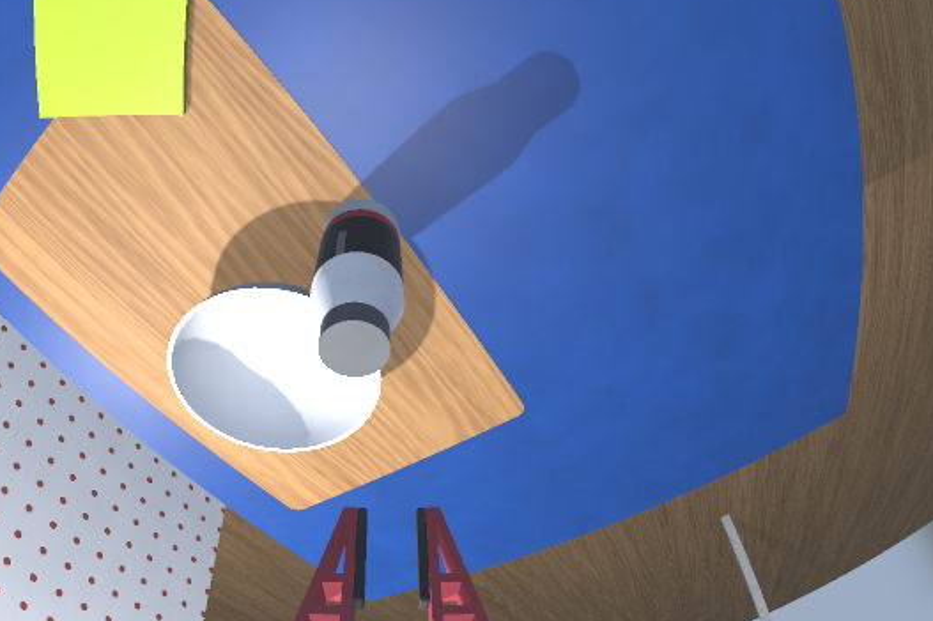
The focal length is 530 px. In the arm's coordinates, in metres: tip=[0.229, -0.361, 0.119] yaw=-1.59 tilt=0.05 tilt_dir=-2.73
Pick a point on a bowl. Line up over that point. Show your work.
Bowl: pixel (264, 372)
Going straight down, the gripper lands at: (384, 198)
Gap right in the image ≈ -0.085 m
Gap up in the image ≈ -0.123 m
Image right, in the arm's axes = (cos(yaw), sin(yaw)) = (cos(-1.59), sin(-1.59)) = (-0.019, -1.000)
Image up, in the arm's axes = (-sin(yaw), cos(yaw)) = (1.000, -0.019)
Move = gap right × image right + gap up × image up = -0.085 × (-0.019, -1.000) + (-0.123) × (1.000, -0.019) = (-0.121, 0.087) m
Goal = tip + move = (0.229, -0.361) + (-0.121, 0.087) = (0.108, -0.274) m
Distance to move = √((-0.121)² + 0.087²) = 0.149 m
Lined up to begin with (within 0.02 m)? 0.149 ≥ 0.02, so no
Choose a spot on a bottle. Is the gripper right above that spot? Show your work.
Bottle: pixel (358, 287)
Going straight down, the gripper lands at: (384, 198)
Gap right in the image ≈ -0.012 m
Gap up in the image ≈ -0.004 m
Image right, in the arm's axes = (cos(yaw), sin(yaw)) = (cos(-1.59), sin(-1.59)) = (-0.019, -1.000)
Image up, in the arm's axes = (-sin(yaw), cos(yaw)) = (1.000, -0.019)
Move = gap right × image right + gap up × image up = -0.012 × (-0.019, -1.000) + (-0.004) × (1.000, -0.019) = (-0.004, 0.012) m
Goal = tip + move = (0.229, -0.361) + (-0.004, 0.012) = (0.225, -0.349) m
Distance to move = √((-0.004)² + 0.012²) = 0.013 m
Lined up (within 0.02 m)? 0.013 < 0.02, so yes
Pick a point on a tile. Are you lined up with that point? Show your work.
Tile: pixel (114, 32)
Going straight down, the gripper lands at: (384, 198)
Gap right in the image ≈ -0.138 m
Gap up in the image ≈ 0.110 m
Image right, in the arm's axes = (cos(yaw), sin(yaw)) = (cos(-1.59), sin(-1.59)) = (-0.019, -1.000)
Image up, in the arm's axes = (-sin(yaw), cos(yaw)) = (1.000, -0.019)
Move = gap right × image right + gap up × image up = -0.138 × (-0.019, -1.000) + 0.110 × (1.000, -0.019) = (0.113, 0.136) m
Goal = tip + move = (0.229, -0.361) + (0.113, 0.136) = (0.342, -0.225) m
Distance to move = √(0.113² + 0.136²) = 0.177 m
Lined up (within 0.02 m)? 0.177 ≥ 0.02, so no
